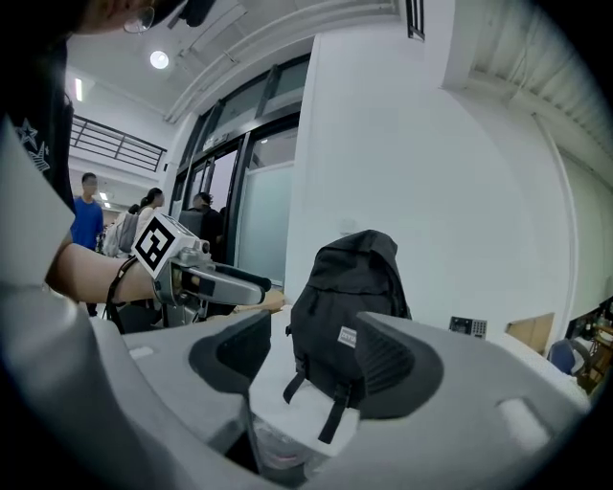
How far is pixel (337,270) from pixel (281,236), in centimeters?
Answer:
roughly 102.1 cm
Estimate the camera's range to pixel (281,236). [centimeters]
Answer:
roughly 132.2 cm
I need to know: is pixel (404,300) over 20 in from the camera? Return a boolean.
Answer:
false
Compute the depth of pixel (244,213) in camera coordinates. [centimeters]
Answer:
roughly 157.1 cm
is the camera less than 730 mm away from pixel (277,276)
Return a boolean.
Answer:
false
